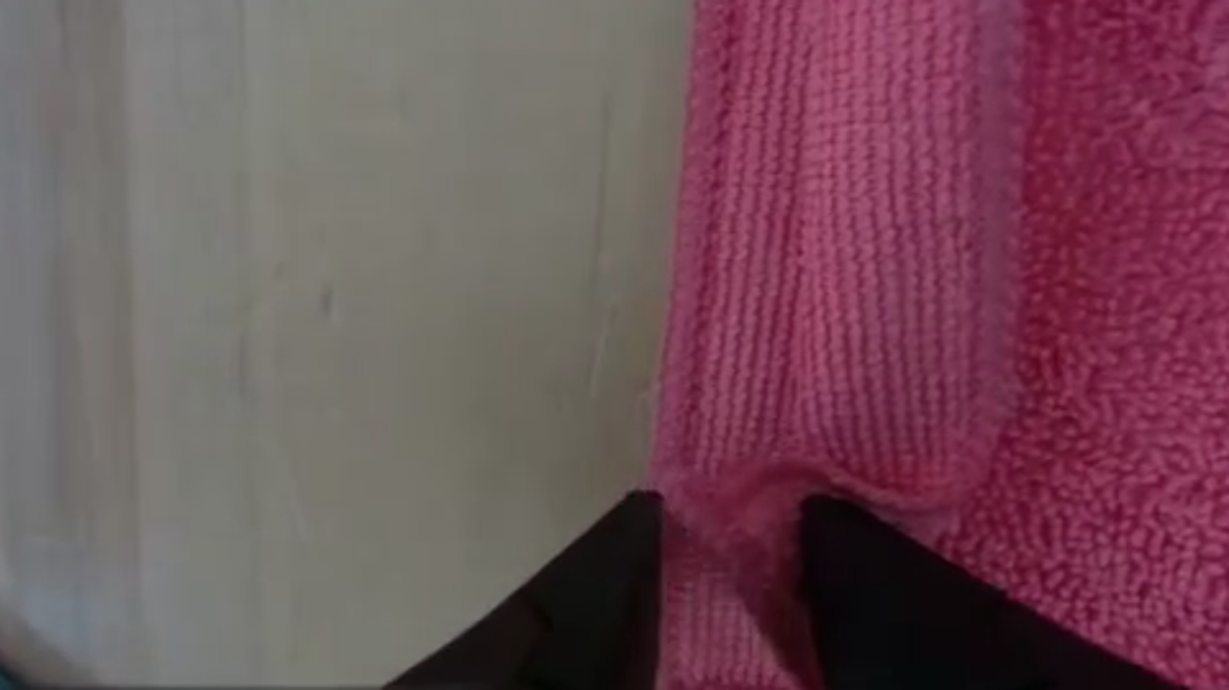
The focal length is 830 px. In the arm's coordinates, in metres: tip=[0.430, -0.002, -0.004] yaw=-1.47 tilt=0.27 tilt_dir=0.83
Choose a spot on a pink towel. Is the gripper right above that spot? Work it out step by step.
Pink towel: pixel (1081, 262)
Spot straight below the gripper: (750, 540)
Offset right in the picture ≈ 0.035 m
Offset up in the picture ≈ 0.036 m
Picture right, in the arm's axes = (cos(yaw), sin(yaw)) = (cos(-1.47), sin(-1.47)) = (0.101, -0.995)
Picture up, in the arm's axes = (-sin(yaw), cos(yaw)) = (0.995, 0.101)
Move = offset right × picture right + offset up × picture up = 0.035 × (0.101, -0.995) + 0.036 × (0.995, 0.101) = (0.039, -0.031) m
New position = tip + move = (0.430, -0.002) + (0.039, -0.031) = (0.469, -0.033) m
Length of the move = √(0.039² + (-0.031)²) = 0.050 m
Lined up (within 0.02 m)? 0.050 ≥ 0.02, so no
